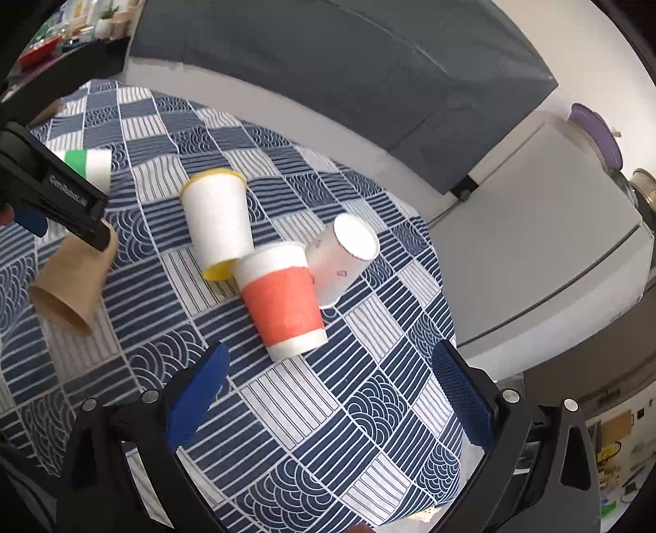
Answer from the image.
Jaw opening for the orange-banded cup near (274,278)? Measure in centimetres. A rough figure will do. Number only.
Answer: 6
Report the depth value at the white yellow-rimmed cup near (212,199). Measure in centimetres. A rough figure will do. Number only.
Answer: 20
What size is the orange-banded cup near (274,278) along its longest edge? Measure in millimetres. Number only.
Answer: 90
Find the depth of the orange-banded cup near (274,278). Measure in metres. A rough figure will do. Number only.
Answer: 0.20
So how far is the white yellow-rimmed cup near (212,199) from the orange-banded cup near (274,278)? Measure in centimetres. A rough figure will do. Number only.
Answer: 9
